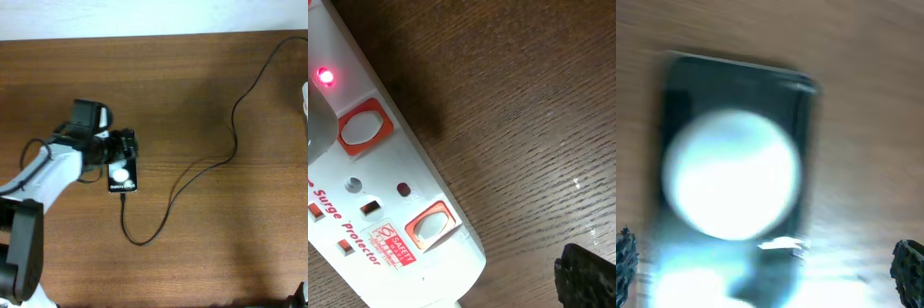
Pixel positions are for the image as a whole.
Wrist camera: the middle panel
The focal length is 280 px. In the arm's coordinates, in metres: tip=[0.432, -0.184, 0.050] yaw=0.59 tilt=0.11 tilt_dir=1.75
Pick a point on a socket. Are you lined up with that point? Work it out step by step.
Socket: at (380, 205)
Going straight down, the gripper lands at: (426, 208)
Gap right in the image ≈ -0.021 m
Gap up in the image ≈ 0.002 m
Image right, in the arm's axes = (cos(yaw), sin(yaw)) = (cos(0.59), sin(0.59)) = (0.831, 0.556)
Image up, in the arm's axes = (-sin(yaw), cos(yaw)) = (-0.556, 0.831)
Move = gap right × image right + gap up × image up = -0.021 × (0.831, 0.556) + 0.002 × (-0.556, 0.831) = (-0.019, -0.010) m
Goal = tip + move = (0.432, -0.184) + (-0.019, -0.010) = (0.413, -0.194) m
Distance to move = √((-0.019)² + (-0.010)²) = 0.021 m
Lined up (within 0.02 m)? 0.021 ≥ 0.02, so no
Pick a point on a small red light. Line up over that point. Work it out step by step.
Small red light: at (325, 77)
Going straight down, the gripper lands at: (426, 208)
Gap right in the image ≈ -0.038 m
Gap up in the image ≈ 0.056 m
Image right, in the arm's axes = (cos(yaw), sin(yaw)) = (cos(0.59), sin(0.59)) = (0.831, 0.556)
Image up, in the arm's axes = (-sin(yaw), cos(yaw)) = (-0.556, 0.831)
Move = gap right × image right + gap up × image up = -0.038 × (0.831, 0.556) + 0.056 × (-0.556, 0.831) = (-0.063, 0.025) m
Goal = tip + move = (0.432, -0.184) + (-0.063, 0.025) = (0.369, -0.159) m
Distance to move = √((-0.063)² + 0.025²) = 0.068 m
Lined up to begin with (within 0.02 m)? 0.068 ≥ 0.02, so no
